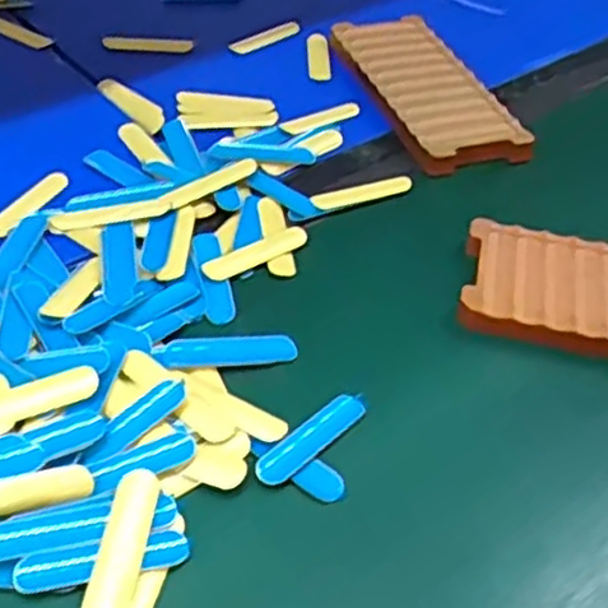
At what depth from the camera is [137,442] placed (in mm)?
356

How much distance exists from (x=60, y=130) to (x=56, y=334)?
19.2 cm

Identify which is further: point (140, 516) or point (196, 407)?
point (196, 407)

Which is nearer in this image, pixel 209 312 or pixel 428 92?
pixel 209 312

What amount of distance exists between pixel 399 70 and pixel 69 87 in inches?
8.88

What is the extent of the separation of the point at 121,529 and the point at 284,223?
0.205m

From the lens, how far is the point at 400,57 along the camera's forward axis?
598 mm

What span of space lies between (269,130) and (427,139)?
0.101 meters

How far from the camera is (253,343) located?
404 millimetres

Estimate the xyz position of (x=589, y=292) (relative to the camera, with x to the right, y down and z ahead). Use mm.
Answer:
(149, -6, 430)

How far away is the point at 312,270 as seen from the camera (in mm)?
455

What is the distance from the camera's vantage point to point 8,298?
40.3 cm

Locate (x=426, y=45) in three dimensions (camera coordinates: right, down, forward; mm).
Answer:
(90, -190, 610)

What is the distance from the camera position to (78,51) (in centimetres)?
60.1

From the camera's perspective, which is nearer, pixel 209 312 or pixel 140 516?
pixel 140 516

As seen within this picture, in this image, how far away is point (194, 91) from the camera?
0.572 meters

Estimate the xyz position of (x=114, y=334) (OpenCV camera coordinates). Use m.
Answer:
(-0.088, 0.014, 0.393)

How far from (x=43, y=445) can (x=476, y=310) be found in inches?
8.35

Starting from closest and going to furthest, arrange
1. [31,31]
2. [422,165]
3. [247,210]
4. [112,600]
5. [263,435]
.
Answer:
[112,600]
[263,435]
[247,210]
[422,165]
[31,31]

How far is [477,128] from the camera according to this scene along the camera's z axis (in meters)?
0.535

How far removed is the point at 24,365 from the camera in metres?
0.373

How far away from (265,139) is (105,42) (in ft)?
0.547

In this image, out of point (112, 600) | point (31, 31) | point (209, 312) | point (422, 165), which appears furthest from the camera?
point (31, 31)
